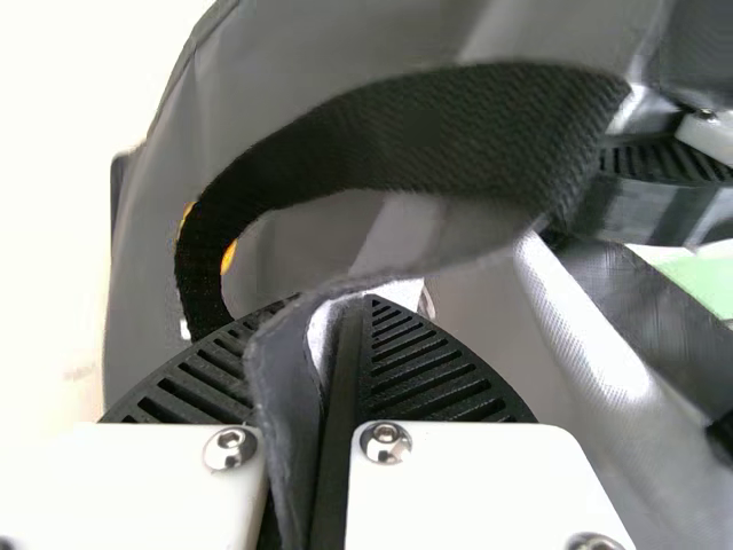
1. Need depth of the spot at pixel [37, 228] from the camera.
The spot at pixel [37, 228] sits about 35.2 cm away.
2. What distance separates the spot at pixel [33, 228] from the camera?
About 35.1 cm from the camera.
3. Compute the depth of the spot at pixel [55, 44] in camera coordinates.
It's roughly 39.1 cm from the lens.
